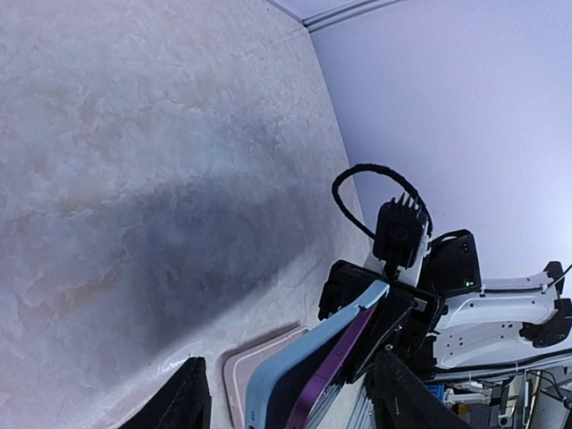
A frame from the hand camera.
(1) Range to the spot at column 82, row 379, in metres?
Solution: about 0.137 metres
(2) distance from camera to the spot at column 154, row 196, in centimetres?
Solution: about 21.6 centimetres
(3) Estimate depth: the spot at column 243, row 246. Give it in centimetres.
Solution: about 29.9 centimetres
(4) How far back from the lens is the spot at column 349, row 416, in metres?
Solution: about 0.447 metres
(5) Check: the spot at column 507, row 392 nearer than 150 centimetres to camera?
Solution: yes
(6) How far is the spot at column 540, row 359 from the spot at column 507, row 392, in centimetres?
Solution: about 14.4 centimetres
